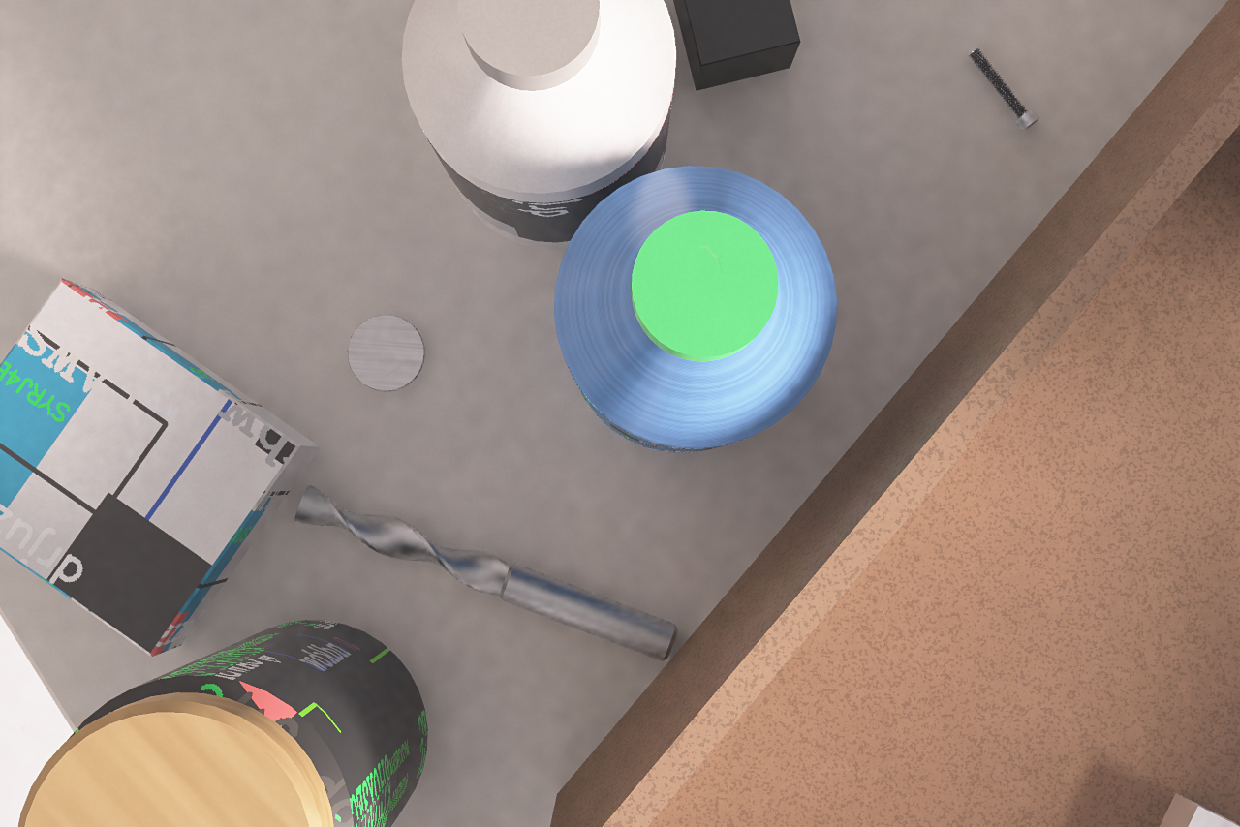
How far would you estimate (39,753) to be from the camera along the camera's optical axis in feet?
4.44

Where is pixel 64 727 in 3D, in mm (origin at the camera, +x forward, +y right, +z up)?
(1353, -480, -272)

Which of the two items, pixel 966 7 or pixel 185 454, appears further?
pixel 966 7

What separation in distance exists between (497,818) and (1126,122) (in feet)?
0.90

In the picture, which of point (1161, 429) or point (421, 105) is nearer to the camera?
point (421, 105)

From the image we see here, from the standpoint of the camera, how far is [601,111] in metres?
0.35

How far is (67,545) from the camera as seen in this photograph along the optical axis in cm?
42.9

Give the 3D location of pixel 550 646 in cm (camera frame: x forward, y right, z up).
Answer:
(45.7, -2.0, -6.8)

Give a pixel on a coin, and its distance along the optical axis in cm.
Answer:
(386, 352), 45.9 cm

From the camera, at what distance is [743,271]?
12.57 inches

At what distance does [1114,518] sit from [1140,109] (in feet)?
0.39

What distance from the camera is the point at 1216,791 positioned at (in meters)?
0.45

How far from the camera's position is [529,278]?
1.514 feet

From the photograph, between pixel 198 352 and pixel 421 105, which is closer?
pixel 421 105

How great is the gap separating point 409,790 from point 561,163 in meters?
0.18

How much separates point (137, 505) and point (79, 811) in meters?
0.14

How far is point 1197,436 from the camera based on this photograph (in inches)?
17.96

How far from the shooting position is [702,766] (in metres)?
0.45
